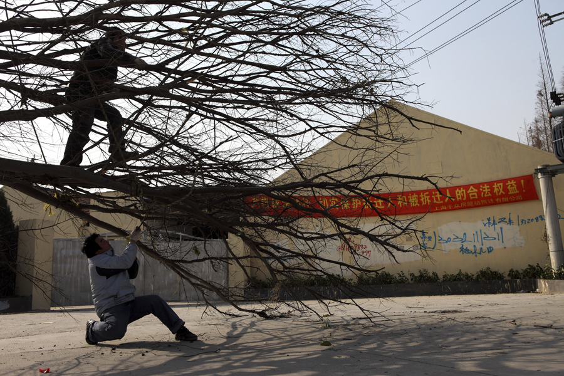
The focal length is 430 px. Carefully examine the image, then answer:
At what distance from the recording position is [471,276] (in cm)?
1330

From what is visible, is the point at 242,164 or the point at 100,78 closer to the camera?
the point at 100,78

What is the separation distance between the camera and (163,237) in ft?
17.0

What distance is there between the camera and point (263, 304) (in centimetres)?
599

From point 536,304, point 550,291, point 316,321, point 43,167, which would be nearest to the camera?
point 43,167

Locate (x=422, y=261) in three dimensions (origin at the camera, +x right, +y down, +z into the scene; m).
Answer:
(4.50, 2.37, 13.75)

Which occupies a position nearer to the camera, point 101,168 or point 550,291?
point 101,168

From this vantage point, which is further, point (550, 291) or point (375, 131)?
point (550, 291)

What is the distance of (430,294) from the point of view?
514 inches

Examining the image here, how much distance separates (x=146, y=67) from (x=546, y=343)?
4.41 m

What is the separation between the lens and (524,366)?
117 inches

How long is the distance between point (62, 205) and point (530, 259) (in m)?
13.1

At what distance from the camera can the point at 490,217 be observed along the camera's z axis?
1357 centimetres

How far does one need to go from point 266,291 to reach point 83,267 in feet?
18.6

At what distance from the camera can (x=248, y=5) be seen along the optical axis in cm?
386

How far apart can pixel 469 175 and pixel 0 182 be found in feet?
43.7

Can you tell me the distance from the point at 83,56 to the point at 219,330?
4.00m

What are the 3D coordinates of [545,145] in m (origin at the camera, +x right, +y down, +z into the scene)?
(22.09, -3.60, 35.84)

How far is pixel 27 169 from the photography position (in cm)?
336

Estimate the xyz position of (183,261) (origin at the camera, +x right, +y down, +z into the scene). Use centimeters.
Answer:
(-116, 87, 505)

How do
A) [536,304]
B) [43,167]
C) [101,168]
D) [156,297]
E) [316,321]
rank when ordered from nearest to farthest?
1. [43,167]
2. [101,168]
3. [156,297]
4. [316,321]
5. [536,304]

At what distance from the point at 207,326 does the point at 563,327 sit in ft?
15.4

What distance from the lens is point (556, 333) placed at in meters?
4.29
